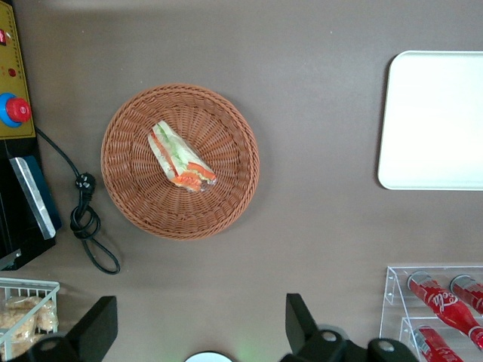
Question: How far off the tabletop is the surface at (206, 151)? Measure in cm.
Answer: It's 1.5 cm up.

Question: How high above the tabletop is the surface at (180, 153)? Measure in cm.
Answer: It's 10.6 cm up.

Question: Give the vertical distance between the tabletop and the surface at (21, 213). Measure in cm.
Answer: It's 9.7 cm up.

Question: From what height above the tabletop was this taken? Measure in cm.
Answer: The camera is at 59.2 cm.

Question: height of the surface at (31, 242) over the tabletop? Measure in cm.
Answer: It's 8.8 cm up.

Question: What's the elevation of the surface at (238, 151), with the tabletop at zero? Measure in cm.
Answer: Its height is 1.9 cm.

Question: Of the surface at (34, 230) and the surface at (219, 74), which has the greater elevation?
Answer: The surface at (34, 230) is higher.

